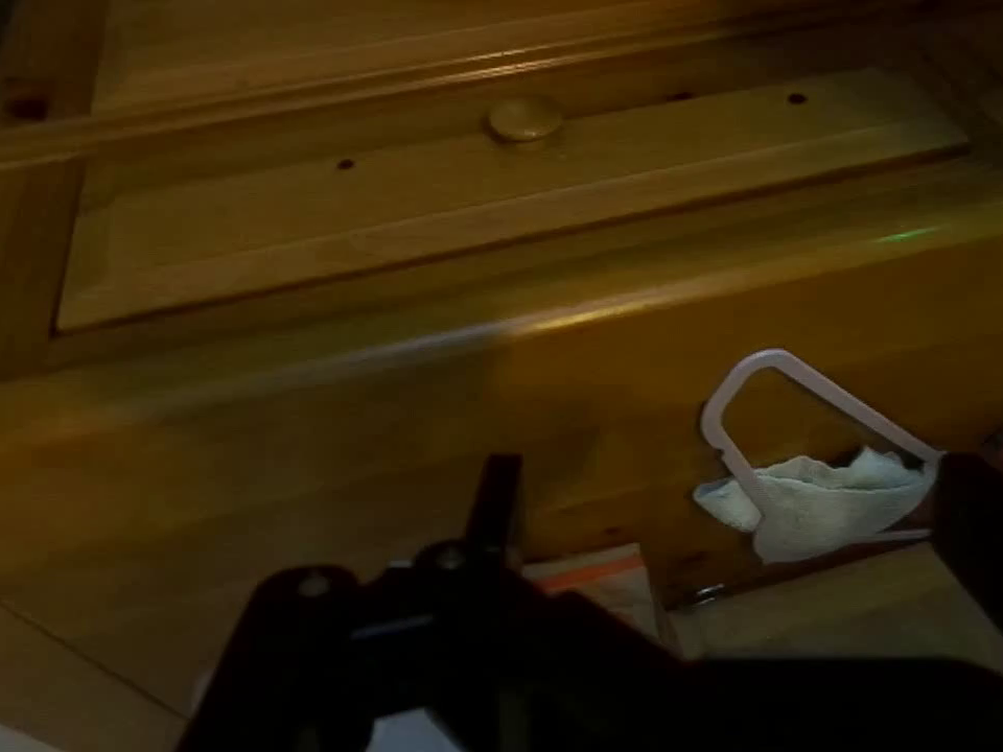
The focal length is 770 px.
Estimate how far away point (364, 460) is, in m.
0.366
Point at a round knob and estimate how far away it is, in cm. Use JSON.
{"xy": [525, 118], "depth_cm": 41.3}
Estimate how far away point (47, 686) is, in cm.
44.6
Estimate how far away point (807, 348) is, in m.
0.395
